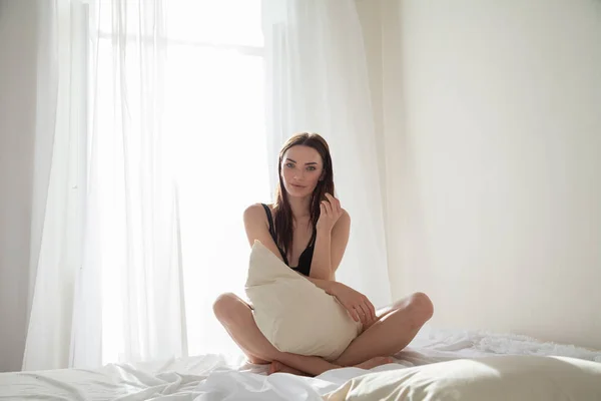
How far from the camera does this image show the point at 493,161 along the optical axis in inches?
107

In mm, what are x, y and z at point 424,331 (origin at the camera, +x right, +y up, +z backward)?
(481, -509, -2359)

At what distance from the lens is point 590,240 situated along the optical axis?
2.20 meters

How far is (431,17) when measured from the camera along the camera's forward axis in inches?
128

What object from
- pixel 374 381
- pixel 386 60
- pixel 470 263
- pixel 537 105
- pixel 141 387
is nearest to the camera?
pixel 374 381

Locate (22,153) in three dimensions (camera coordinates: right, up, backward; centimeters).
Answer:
(-130, 22, -284)

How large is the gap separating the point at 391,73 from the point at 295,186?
1.61 m

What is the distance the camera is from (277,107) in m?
3.29

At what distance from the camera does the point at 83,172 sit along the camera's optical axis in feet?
9.33

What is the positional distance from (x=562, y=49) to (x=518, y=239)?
30.8 inches

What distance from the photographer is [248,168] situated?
3270mm

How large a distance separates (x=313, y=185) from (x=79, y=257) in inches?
47.3

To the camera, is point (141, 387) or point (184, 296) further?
point (184, 296)

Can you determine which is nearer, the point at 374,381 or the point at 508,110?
the point at 374,381

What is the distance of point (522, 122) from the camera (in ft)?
8.34

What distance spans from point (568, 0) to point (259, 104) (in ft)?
5.36

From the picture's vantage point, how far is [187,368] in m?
1.93

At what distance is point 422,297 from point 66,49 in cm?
212

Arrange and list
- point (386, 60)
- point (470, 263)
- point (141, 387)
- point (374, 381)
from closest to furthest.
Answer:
point (374, 381)
point (141, 387)
point (470, 263)
point (386, 60)

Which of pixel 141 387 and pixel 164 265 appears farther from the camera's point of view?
pixel 164 265

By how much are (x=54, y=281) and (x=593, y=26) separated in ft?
8.00

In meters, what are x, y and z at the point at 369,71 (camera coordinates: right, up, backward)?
(0.41, 0.78, -3.66)

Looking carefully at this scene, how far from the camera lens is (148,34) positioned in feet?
9.95
